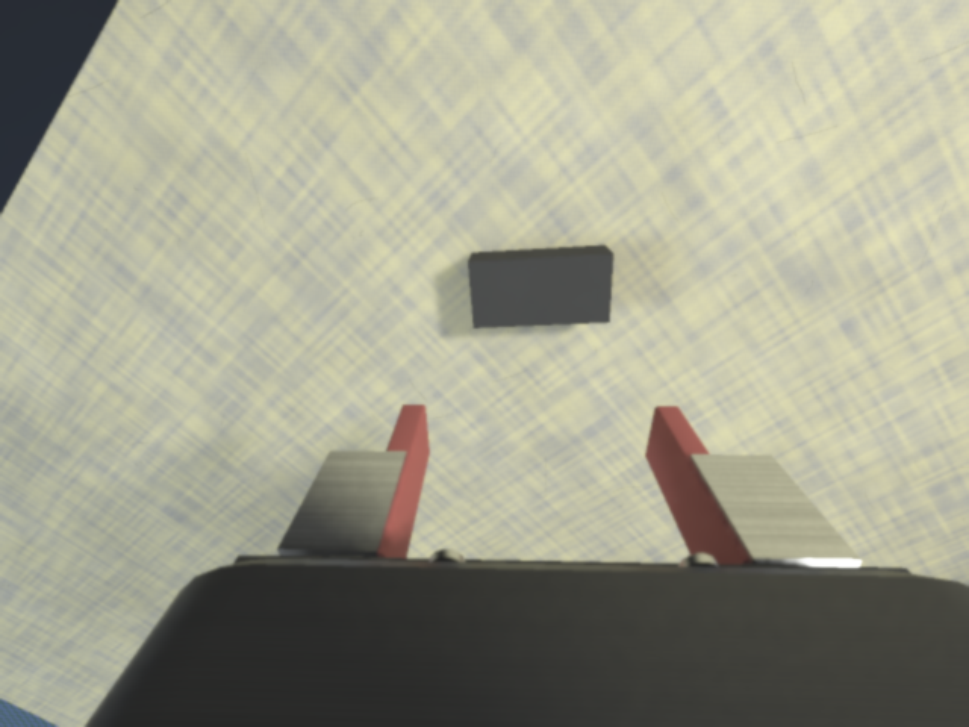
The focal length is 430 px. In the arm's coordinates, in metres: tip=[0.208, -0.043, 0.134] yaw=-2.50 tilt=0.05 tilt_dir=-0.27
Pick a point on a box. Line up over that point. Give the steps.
Box: pixel (541, 287)
Going straight down, the gripper lands at: (527, 308)
Offset right in the image ≈ 0.006 m
Offset up in the image ≈ 0.010 m
Image right, in the arm's axes = (cos(yaw), sin(yaw)) = (cos(-2.50), sin(-2.50)) = (-0.801, -0.598)
Image up, in the arm's axes = (-sin(yaw), cos(yaw)) = (0.598, -0.801)
Move = offset right × image right + offset up × image up = 0.006 × (-0.801, -0.598) + 0.010 × (0.598, -0.801) = (0.001, -0.012) m
Target = tip + move = (0.208, -0.043) + (0.001, -0.012) = (0.209, -0.055) m
Distance to move = √(0.001² + (-0.012)²) = 0.012 m
Lined up to begin with (within 0.02 m)? 0.012 < 0.02, so yes
